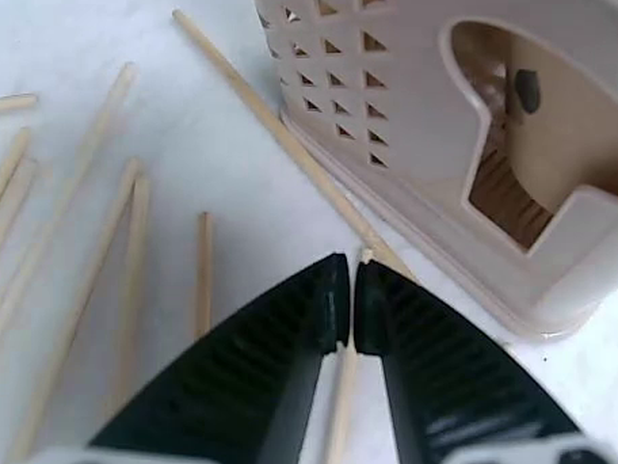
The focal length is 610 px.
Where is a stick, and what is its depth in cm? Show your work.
Position in the image: (23, 442)
Opposite edges: (17, 461), (134, 159)
Size in the image = √((134 - 17)² + (461 - 159)²) = 324 px
True size ≈ 11.0 cm
Distance from the camera = focal length · true size / size in the image = 610 · 11.0 / 324 = 20.7 cm
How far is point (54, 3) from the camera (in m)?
0.271
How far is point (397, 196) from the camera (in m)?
0.208
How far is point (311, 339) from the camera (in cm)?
11.3
